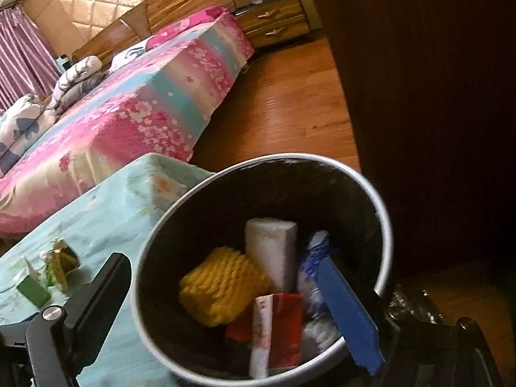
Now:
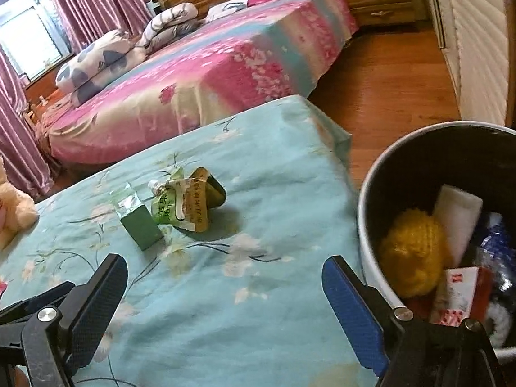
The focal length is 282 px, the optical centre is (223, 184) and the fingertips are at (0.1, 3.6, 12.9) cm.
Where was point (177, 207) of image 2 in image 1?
[52, 272]
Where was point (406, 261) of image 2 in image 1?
[201, 298]
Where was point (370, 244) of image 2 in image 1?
[147, 292]
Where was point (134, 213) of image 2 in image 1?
[24, 282]
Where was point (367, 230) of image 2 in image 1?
[139, 283]
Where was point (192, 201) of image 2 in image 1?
[55, 268]
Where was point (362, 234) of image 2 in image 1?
[132, 287]
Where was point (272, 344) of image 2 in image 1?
[103, 367]
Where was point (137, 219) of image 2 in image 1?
[28, 286]
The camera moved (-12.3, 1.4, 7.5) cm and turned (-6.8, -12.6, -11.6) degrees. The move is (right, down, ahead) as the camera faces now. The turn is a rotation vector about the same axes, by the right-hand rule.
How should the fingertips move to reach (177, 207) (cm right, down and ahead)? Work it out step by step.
In image 1: (52, 272)
Lens distortion: too large to triangulate
Depth by eye ≈ 30.5 cm
Right of the camera = (x - centre x) × depth / focal length = (177 - 223) × 30.5 / 282 = -5.0 cm
Down from the camera = (y - centre y) × depth / focal length = (207 - 184) × 30.5 / 282 = 2.5 cm
From the fingertips = (right, down, depth) - fingertips = (-5.0, 2.5, 30.5) - (0.1, 3.6, 12.9) = (-5.1, -1.1, 17.6) cm
Would the fingertips close on that exact spot? no
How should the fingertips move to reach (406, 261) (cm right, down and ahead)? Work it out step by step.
In image 1: (201, 298)
Lens distortion: too large to triangulate
Depth by eye ≈ 17.2 cm
Right of the camera ≈ 13.7 cm
Down from the camera ≈ 5.8 cm
From the fingertips = (right, down, depth) - fingertips = (13.7, 5.8, 17.2) - (0.1, 3.6, 12.9) = (13.6, 2.2, 4.3) cm
Would the fingertips close on that exact spot? no
